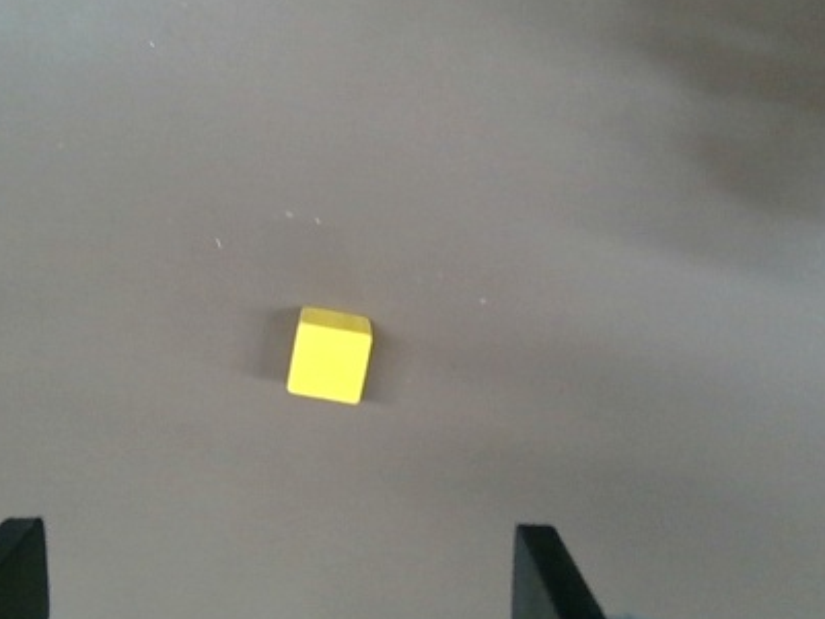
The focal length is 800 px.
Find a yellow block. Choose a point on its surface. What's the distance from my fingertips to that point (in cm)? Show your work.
Where the fingertips would meet: pixel (288, 543), depth: about 16.4 cm
Yellow block: pixel (332, 342), depth: about 52.8 cm
Ahead = object depth - fingertip depth = 52.8 - 16.4 = 36.4 cm
Right of the fingertips: about 0.5 cm
Down from the fingertips: about -0.1 cm
Straight-line distance = sqrt(ahead^2 + right^2 + down^2) = sqrt(36.4^2 + 0.5^2 + (-0.1)^2) = 36.4 cm
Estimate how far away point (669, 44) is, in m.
0.538
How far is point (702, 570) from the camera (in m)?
0.607
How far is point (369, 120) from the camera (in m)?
0.550
